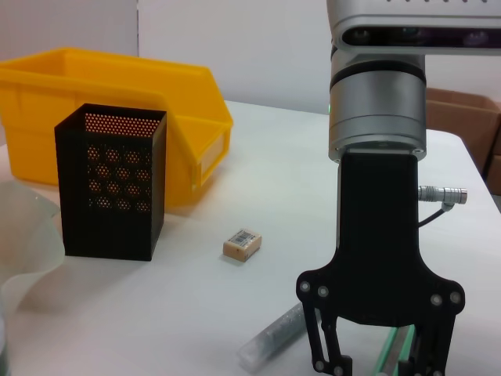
Before I do anything, I need to know how wide the tan eraser @ (240,244) is. I need it in mm. Format: JSON
=> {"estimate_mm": 33}
Estimate the distance that separates the tan eraser @ (240,244) and the grey-white glue stick @ (271,337). I need it in mm. Format: JSON
=> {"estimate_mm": 112}
Which one is more in the foreground, the tan eraser @ (240,244) or the grey-white glue stick @ (271,337)? Format: JSON
=> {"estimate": "grey-white glue stick"}
